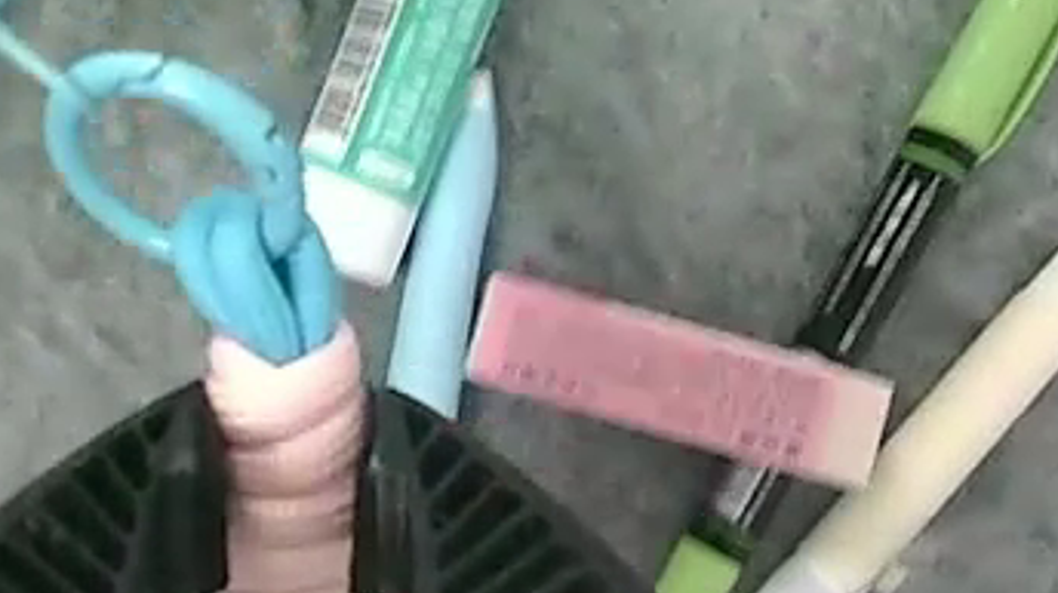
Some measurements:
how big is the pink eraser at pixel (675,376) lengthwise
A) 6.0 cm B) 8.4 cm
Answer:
A) 6.0 cm
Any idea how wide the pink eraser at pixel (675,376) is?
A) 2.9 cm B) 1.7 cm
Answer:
B) 1.7 cm
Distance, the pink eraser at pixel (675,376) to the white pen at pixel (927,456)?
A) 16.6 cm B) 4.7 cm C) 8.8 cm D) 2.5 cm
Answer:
B) 4.7 cm
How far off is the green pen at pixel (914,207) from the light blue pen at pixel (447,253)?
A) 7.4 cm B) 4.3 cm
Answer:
A) 7.4 cm
